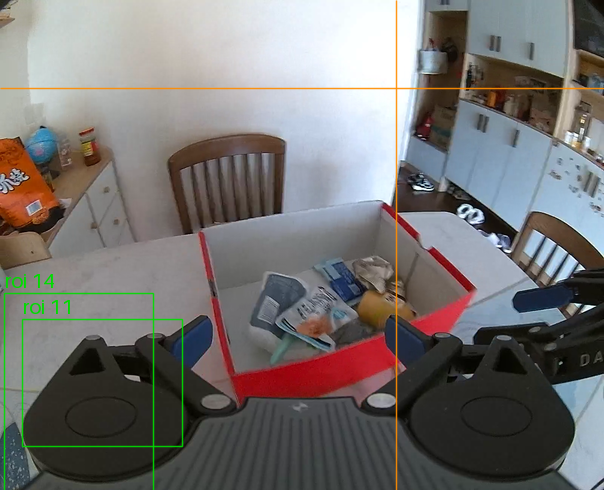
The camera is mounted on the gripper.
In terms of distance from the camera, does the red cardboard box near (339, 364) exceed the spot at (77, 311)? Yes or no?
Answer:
no
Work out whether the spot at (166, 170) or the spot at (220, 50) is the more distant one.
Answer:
spot at (166, 170)
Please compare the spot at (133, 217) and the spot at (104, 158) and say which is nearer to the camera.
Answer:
spot at (104, 158)
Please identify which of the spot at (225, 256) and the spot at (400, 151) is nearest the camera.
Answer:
spot at (225, 256)
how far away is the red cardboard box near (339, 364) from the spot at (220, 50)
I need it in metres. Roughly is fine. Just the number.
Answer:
1.04
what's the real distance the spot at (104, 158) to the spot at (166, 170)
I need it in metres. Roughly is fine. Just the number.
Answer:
0.27
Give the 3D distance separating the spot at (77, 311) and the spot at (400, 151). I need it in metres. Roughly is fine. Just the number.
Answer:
1.39
